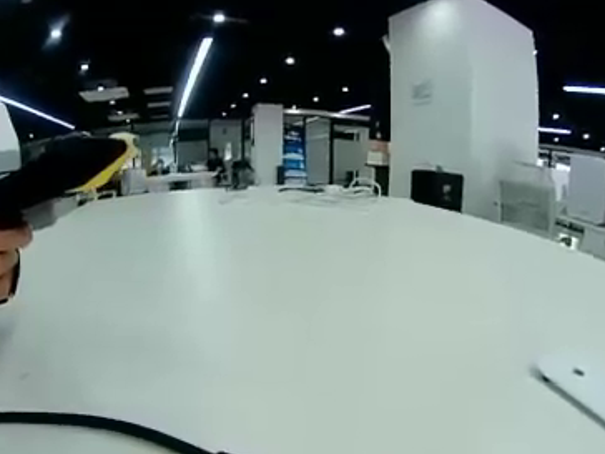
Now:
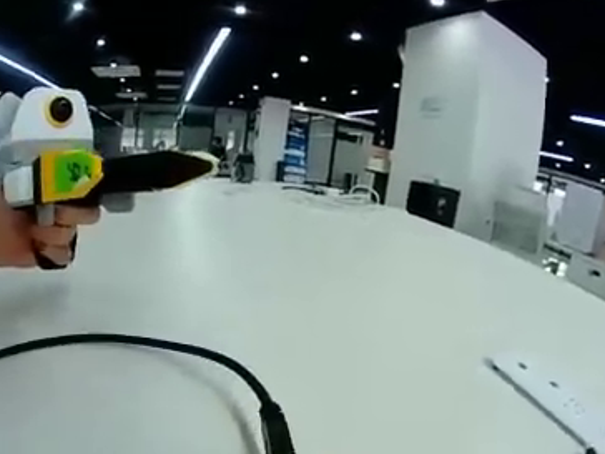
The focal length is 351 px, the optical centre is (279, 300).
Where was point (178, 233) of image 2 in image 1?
[159, 250]
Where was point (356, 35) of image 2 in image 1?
[339, 31]
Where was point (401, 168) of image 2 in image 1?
[400, 159]
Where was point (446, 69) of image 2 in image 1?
[432, 53]
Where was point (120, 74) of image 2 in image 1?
[109, 96]
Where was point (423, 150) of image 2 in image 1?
[419, 138]
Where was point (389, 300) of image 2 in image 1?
[403, 302]
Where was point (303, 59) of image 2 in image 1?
[289, 61]
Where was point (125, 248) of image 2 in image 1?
[96, 273]
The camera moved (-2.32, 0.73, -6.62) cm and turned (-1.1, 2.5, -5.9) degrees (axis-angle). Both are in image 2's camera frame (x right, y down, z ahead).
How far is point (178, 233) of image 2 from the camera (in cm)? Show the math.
Match in image 1: (159, 250)
Lens distortion: too large to triangulate
Depth: about 53.8 cm
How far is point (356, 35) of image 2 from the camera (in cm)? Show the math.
Match in image 1: (339, 31)
Lens distortion: too large to triangulate
Depth: about 313.0 cm
